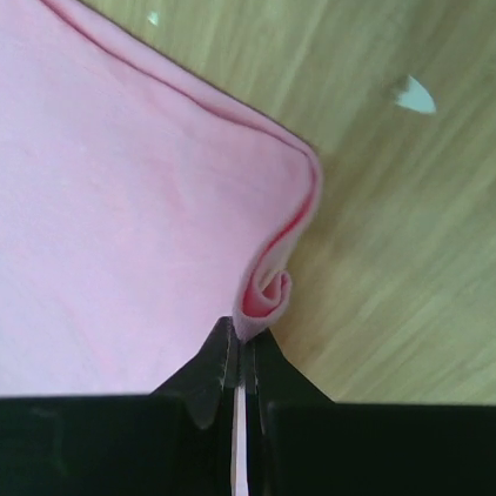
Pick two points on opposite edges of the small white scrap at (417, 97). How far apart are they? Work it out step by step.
Real size ≈ 1.1 cm
Endpoints: (403, 89), (435, 108)
Size in the image = √((435 - 403)² + (108 - 89)²) = 37 px
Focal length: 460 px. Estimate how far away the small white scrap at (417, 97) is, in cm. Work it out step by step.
Depth = focal length · real size / size in the image = 460 · 1.1 / 37 = 13.7 cm
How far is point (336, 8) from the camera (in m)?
0.129
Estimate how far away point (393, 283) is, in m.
0.173
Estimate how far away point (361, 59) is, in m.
0.133
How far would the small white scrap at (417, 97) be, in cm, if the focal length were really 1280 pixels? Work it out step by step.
Depth = focal length · real size / size in the image = 1280 · 1.1 / 37 = 38.1 cm
